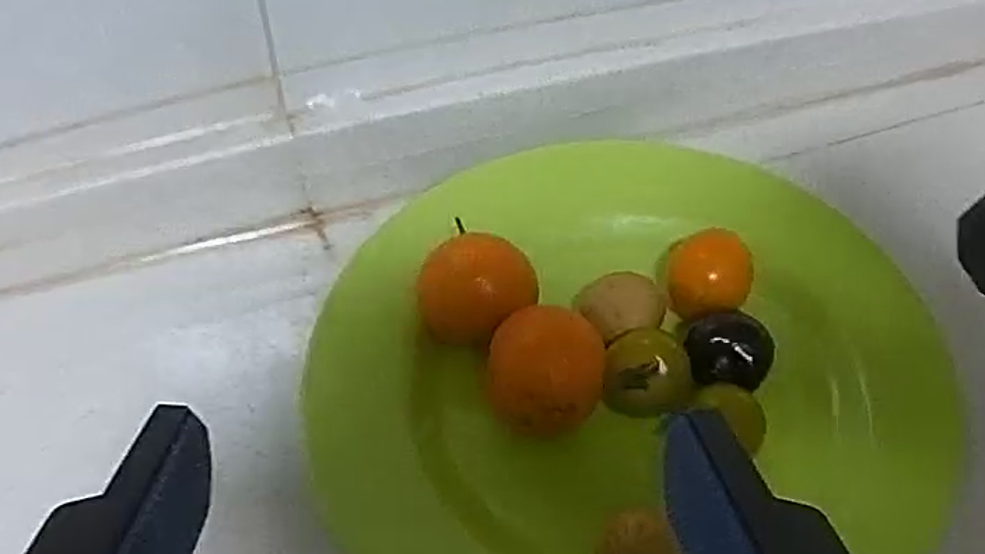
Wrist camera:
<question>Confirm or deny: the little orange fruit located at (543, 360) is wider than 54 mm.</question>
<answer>no</answer>
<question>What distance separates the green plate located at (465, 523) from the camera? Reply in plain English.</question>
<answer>242 mm, roughly.</answer>
